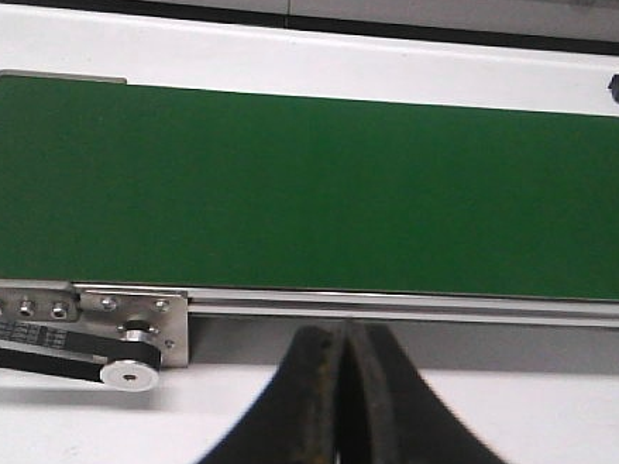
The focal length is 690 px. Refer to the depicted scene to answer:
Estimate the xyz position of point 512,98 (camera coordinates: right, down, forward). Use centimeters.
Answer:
(16.8, -11.1, 56.2)

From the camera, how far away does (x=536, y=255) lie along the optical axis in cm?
36.2

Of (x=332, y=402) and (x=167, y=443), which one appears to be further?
(x=167, y=443)

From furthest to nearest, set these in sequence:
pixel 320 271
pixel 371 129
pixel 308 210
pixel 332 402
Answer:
pixel 371 129 > pixel 308 210 > pixel 320 271 > pixel 332 402

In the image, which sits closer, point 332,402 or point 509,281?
point 332,402

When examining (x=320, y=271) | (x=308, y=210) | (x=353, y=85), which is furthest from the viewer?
(x=353, y=85)

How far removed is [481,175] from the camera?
399 millimetres

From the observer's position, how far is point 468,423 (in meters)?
0.375

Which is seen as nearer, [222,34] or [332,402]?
[332,402]

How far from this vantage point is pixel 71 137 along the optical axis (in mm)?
390

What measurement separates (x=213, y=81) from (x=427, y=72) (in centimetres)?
17.8

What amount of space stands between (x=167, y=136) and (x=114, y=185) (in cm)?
4.6

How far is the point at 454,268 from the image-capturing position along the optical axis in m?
0.352

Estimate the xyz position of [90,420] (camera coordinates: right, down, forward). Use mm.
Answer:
(-109, 95, 357)

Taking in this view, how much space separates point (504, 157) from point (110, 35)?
1.107 feet

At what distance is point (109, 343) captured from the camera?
0.331 metres

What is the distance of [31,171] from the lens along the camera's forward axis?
371 millimetres

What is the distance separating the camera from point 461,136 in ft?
1.377

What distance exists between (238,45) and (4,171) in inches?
10.22

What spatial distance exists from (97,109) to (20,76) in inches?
2.13

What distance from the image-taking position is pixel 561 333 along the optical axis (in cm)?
41.7

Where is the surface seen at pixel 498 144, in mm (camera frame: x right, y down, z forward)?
(116, -54, 418)
